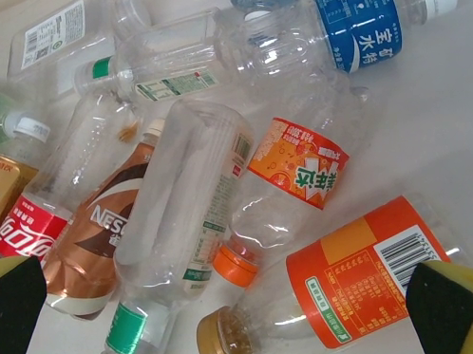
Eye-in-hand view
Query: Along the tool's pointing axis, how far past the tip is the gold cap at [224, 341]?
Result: Around 7.4 cm forward.
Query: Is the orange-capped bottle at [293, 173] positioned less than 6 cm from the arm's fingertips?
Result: No
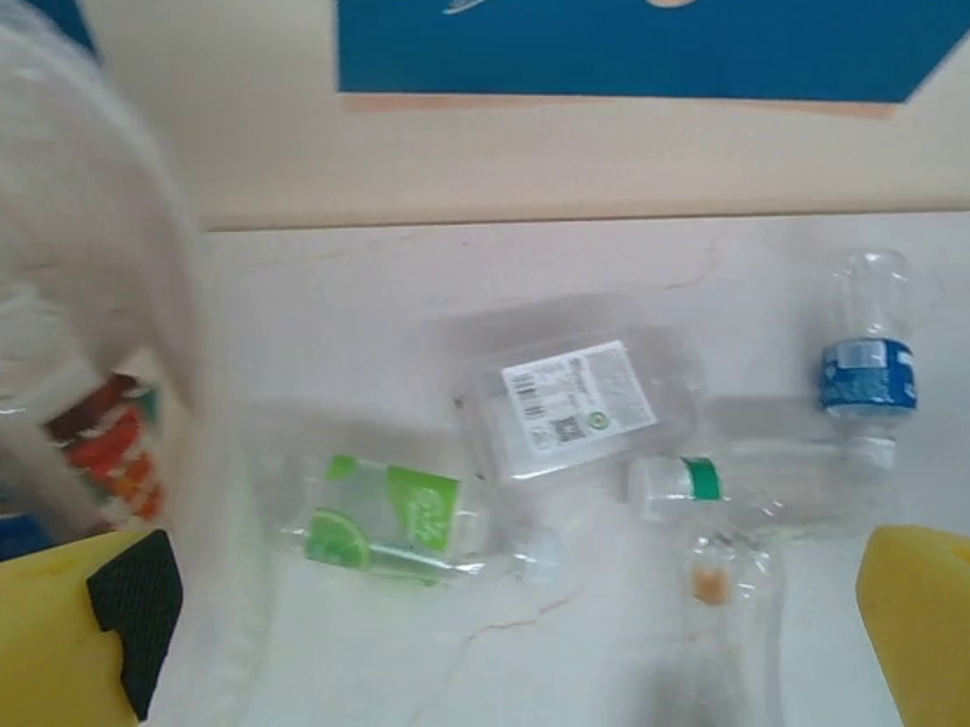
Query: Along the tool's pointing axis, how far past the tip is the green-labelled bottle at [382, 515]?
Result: Around 21.1 cm forward.
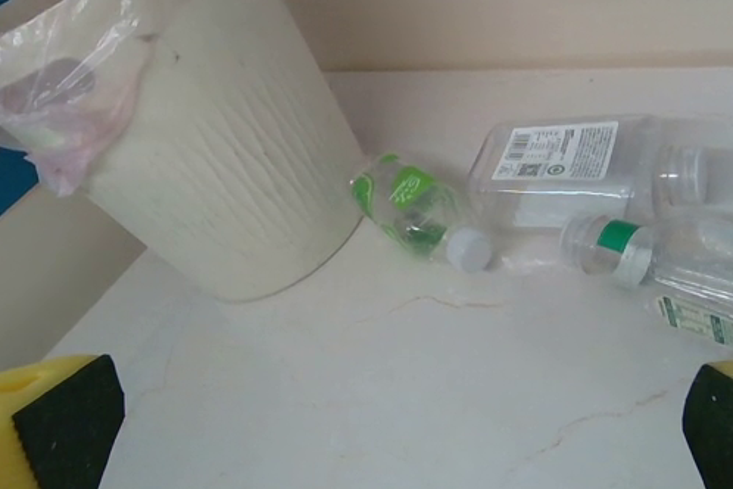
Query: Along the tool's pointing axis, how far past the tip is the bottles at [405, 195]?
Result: Around 34.3 cm forward.
